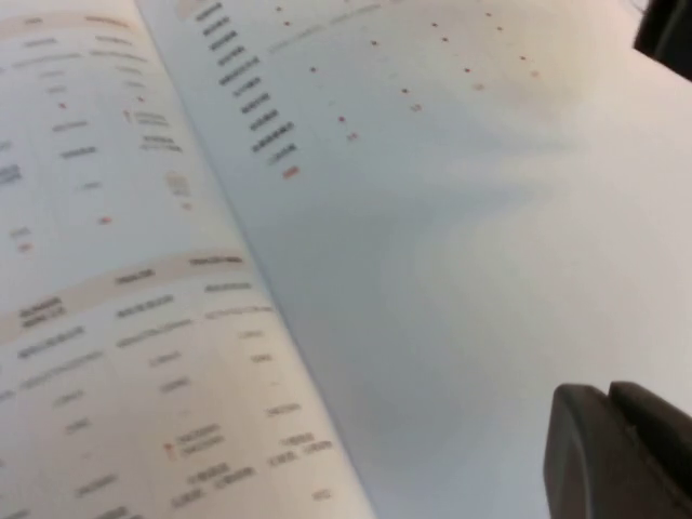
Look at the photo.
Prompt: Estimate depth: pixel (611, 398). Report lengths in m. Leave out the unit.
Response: 0.103

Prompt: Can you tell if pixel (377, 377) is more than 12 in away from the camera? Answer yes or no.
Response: No.

